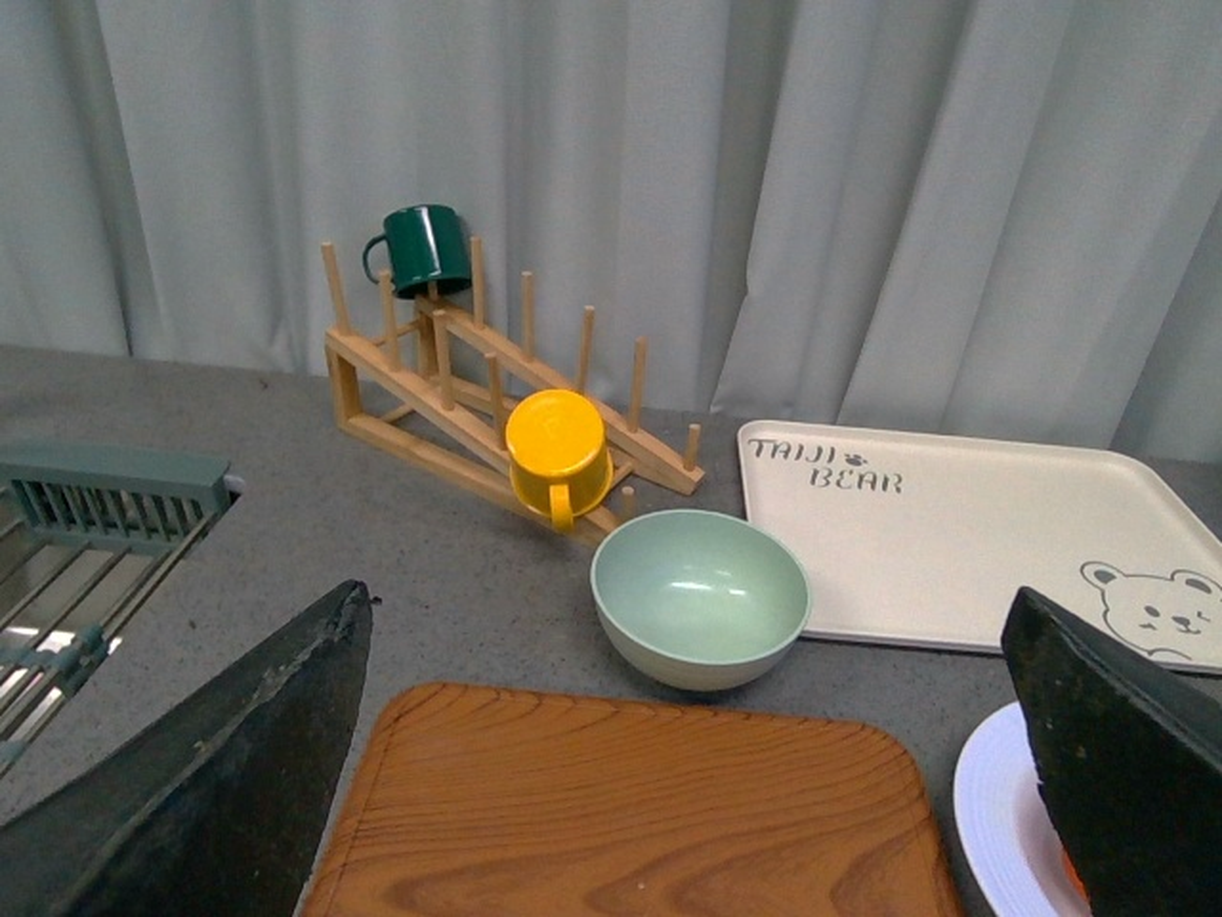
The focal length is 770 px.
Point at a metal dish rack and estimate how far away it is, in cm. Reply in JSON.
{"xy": [100, 520], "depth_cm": 64.4}
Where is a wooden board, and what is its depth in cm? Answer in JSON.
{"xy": [499, 801], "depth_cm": 38.9}
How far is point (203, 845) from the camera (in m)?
0.066
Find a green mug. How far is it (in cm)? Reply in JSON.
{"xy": [426, 243], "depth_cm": 67.3}
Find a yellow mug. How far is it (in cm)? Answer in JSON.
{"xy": [562, 469], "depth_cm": 50.4}
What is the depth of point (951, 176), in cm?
61.0
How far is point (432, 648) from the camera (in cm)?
48.7
